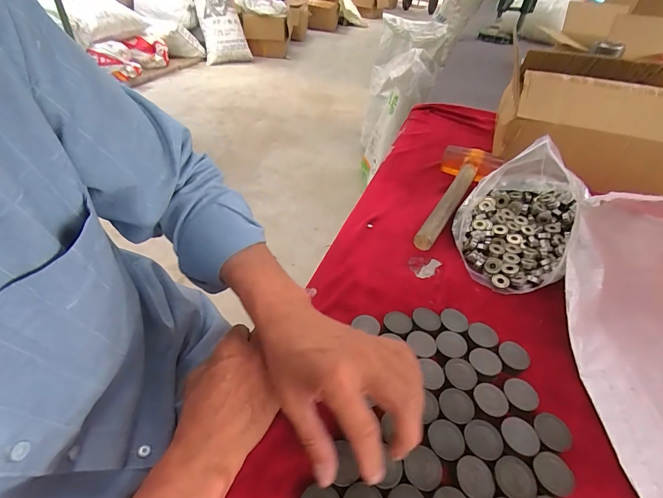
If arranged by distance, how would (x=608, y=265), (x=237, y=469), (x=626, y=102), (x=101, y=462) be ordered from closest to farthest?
(x=237, y=469)
(x=101, y=462)
(x=608, y=265)
(x=626, y=102)

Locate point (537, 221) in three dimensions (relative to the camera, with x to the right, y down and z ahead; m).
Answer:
(0.321, -0.042, 0.529)

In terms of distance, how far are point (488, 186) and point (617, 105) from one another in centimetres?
36.2

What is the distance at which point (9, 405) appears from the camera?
0.705ft

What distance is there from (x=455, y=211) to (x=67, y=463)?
0.538 m

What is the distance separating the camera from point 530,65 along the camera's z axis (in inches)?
26.64

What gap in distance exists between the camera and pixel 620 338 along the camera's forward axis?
396 millimetres

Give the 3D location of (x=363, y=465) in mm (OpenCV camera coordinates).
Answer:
(22, 152, 239)

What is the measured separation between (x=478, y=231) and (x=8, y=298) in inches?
20.16

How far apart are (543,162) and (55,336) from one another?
0.585 metres

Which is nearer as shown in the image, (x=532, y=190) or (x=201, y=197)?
(x=201, y=197)

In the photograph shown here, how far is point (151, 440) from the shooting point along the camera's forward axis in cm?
35.0

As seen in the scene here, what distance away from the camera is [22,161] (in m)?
0.193

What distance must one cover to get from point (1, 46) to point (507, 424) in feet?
1.458

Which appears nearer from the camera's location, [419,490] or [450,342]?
[419,490]

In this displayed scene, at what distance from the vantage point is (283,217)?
5.491ft

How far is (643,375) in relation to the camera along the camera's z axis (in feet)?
1.213

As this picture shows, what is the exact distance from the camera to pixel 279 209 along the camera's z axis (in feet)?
5.499

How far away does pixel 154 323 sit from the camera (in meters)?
0.396

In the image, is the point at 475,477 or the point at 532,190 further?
the point at 532,190

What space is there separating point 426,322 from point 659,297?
32.8cm

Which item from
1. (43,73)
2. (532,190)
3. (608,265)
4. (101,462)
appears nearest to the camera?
(43,73)

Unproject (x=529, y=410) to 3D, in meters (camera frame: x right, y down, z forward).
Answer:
(0.192, 0.156, 0.330)
